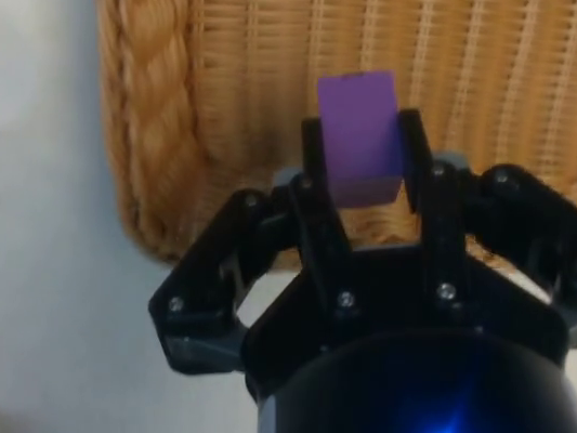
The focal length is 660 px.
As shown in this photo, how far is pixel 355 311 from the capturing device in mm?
135

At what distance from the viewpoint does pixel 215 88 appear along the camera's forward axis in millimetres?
312

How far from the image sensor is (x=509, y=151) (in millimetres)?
339

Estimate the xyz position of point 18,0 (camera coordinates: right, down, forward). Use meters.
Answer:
(-0.122, -0.098, 0.302)

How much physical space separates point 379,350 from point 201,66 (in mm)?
216

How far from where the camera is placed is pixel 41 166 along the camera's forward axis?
1.078ft

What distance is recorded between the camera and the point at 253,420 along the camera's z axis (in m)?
0.390

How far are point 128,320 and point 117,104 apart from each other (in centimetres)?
14.6

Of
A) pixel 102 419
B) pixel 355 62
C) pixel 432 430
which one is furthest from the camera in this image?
pixel 102 419

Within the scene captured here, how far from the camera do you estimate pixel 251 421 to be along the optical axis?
0.390 m

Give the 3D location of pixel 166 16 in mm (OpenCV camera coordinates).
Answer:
(-51, -83, 278)

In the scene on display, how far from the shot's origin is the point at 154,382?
0.376m

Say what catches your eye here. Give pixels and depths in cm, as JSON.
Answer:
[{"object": "purple triangular block", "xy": [358, 136], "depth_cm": 20.9}]

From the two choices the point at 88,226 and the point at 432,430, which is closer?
the point at 432,430

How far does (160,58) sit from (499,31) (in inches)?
6.24

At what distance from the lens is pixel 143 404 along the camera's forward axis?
1.247 feet

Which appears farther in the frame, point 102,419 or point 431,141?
point 102,419

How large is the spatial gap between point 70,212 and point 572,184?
25.8cm
